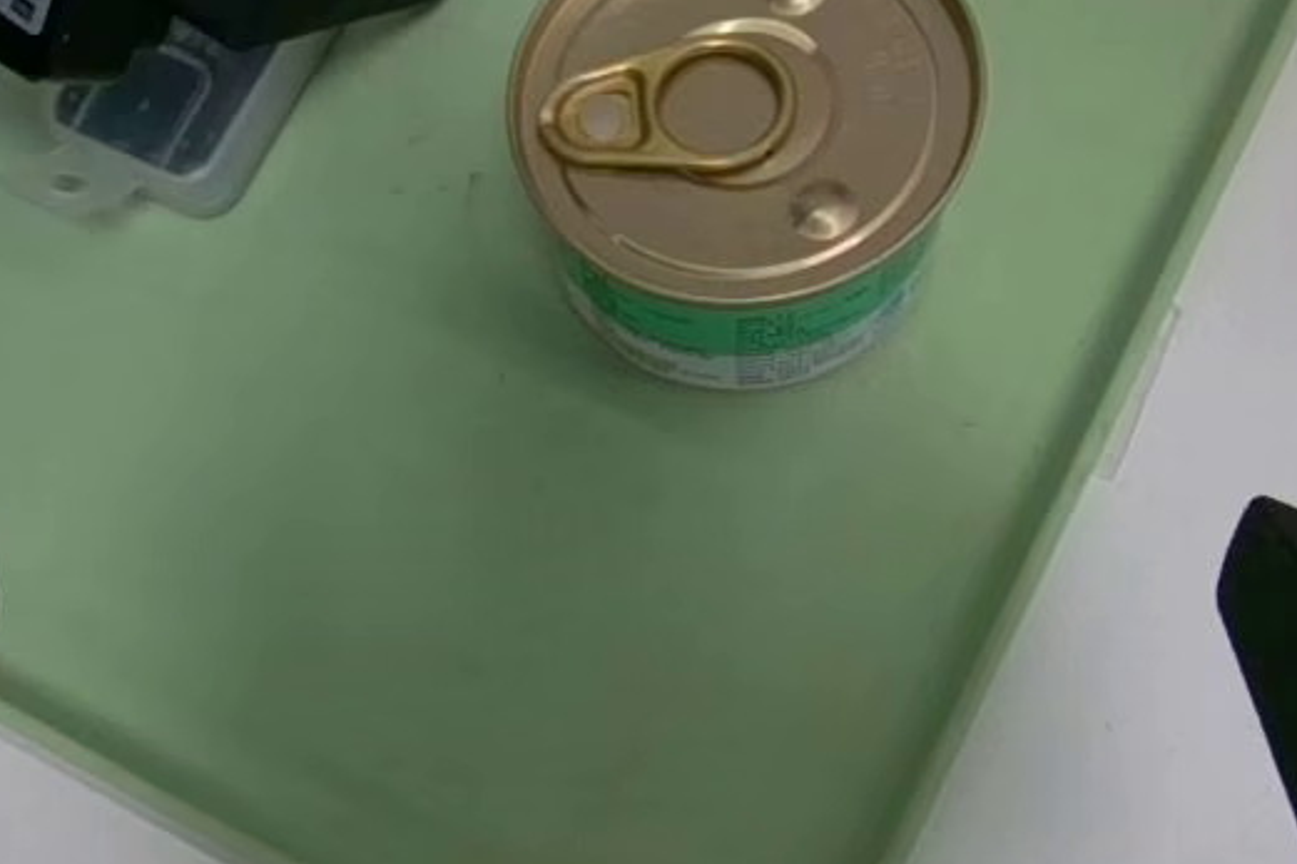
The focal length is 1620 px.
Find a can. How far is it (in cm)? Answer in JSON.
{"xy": [753, 80], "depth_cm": 23.0}
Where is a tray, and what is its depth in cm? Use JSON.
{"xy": [499, 621], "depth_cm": 25.1}
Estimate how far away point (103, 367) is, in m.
0.27
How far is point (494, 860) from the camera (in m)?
0.24
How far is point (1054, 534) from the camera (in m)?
0.24
